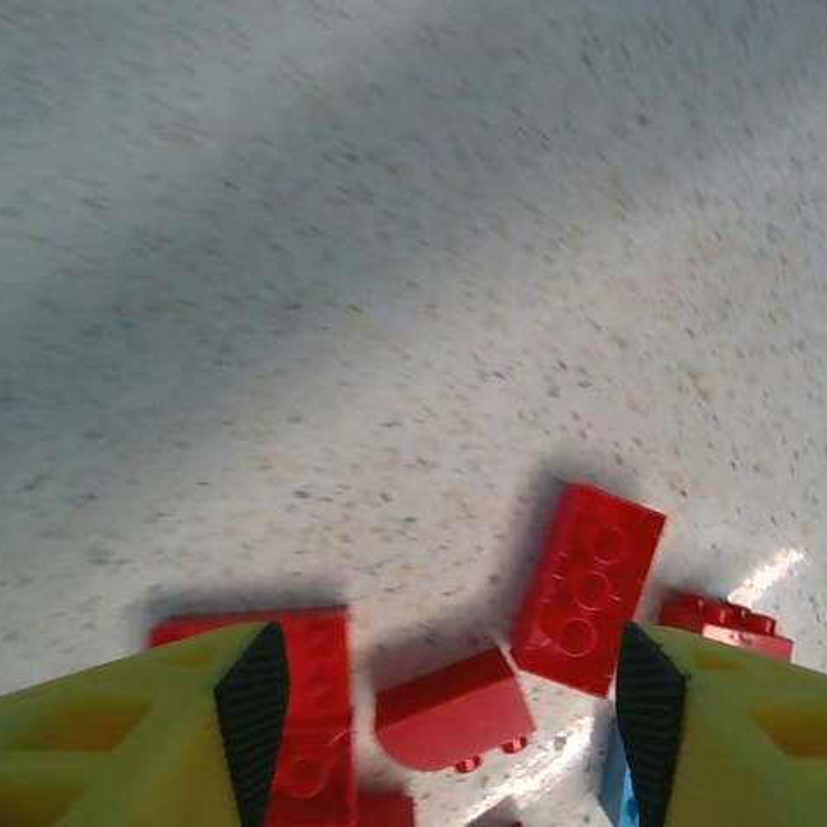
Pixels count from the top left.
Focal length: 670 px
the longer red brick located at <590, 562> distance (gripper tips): 0.137m
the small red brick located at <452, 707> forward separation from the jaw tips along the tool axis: 0.074m
